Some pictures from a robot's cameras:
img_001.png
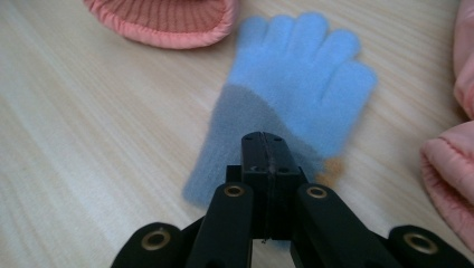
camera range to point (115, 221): 12 cm
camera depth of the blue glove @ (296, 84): 14 cm
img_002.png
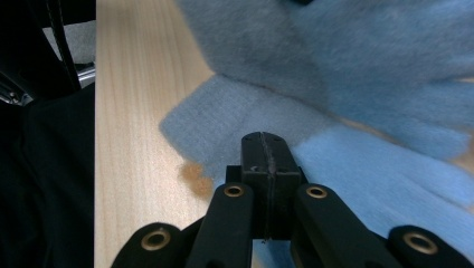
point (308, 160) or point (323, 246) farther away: Point (308, 160)
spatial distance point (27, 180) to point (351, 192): 25 cm
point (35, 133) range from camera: 22 cm
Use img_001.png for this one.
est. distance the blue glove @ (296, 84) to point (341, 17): 6 cm
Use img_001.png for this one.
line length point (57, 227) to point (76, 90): 8 cm
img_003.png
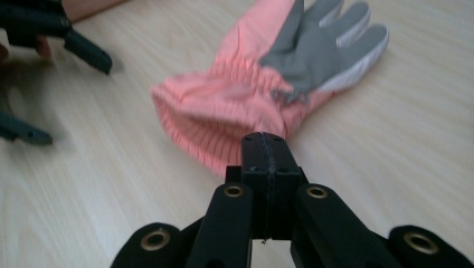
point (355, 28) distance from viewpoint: 21 cm
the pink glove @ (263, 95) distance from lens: 15 cm
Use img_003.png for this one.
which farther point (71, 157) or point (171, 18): Point (171, 18)
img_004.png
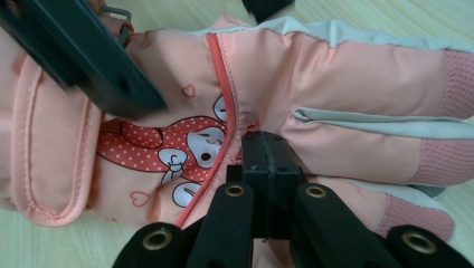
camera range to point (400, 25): 18 cm
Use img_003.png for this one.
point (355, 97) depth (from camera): 20 cm
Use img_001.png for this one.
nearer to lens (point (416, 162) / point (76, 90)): Point (416, 162)
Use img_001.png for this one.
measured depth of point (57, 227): 12 cm
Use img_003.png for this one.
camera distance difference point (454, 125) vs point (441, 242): 13 cm
